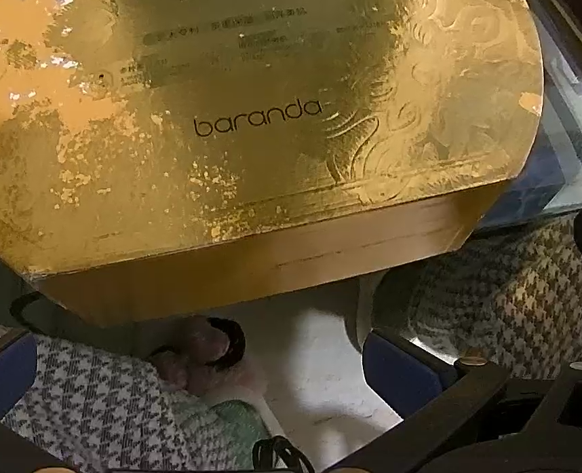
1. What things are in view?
Gold box-like object, grey patterned fabric, pinkish item, dark gripper fingers
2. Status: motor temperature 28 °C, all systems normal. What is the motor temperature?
28 °C
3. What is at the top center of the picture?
It is a shiny gold surface, like a box, with dark lettering on it.
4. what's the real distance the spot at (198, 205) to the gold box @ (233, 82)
Around 6.1 centimeters.
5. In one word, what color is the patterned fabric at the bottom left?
Grey
